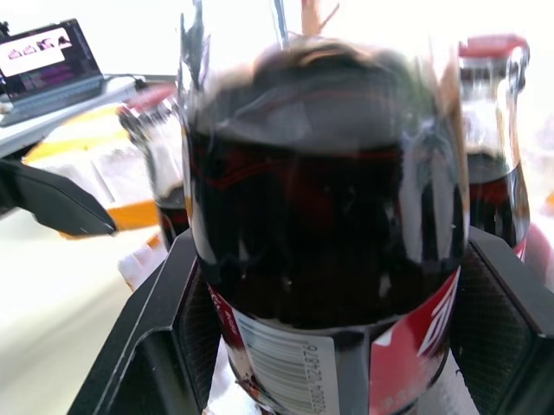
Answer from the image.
Question: Where along the depth axis is the spot at (x=69, y=183), counting from the camera in centimetres?
Answer: About 14.2 cm

Question: How much distance separates the camera from the spot at (x=169, y=366) in centimetres?
Answer: About 5.9 cm

Question: Relative to the camera, is the spot at (x=472, y=240) farther off than the spot at (x=154, y=114)? (yes/no)
Answer: No

Question: Which of the spot at (x=510, y=136) or the spot at (x=474, y=298) is the shorter distance from the camera?
Answer: The spot at (x=474, y=298)

Question: Estimate how far from the lens the spot at (x=499, y=226) is. Measure in centimetres.
Answer: About 11.5 cm

